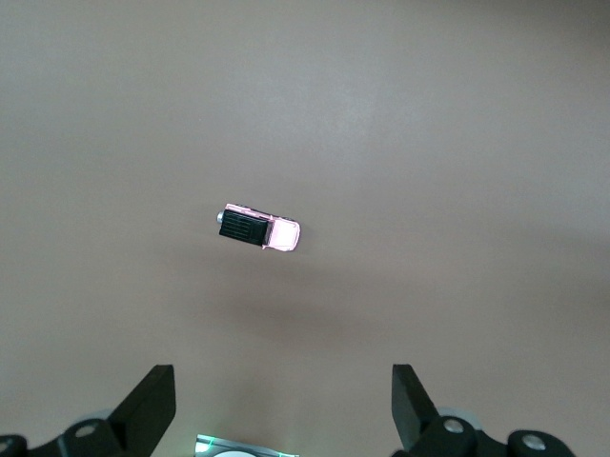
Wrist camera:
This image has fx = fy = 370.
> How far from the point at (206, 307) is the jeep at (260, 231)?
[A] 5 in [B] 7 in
B
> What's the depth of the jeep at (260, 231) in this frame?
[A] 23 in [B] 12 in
A
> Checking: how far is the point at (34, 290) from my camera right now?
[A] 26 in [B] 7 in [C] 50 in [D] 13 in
A
